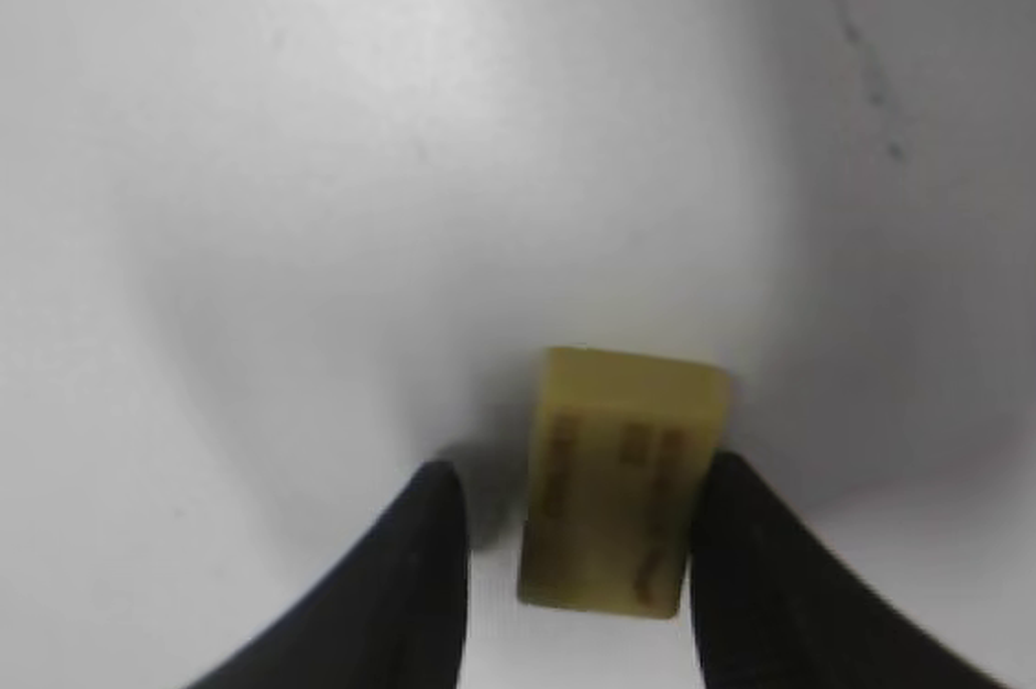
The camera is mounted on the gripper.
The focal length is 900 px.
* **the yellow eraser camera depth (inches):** 4
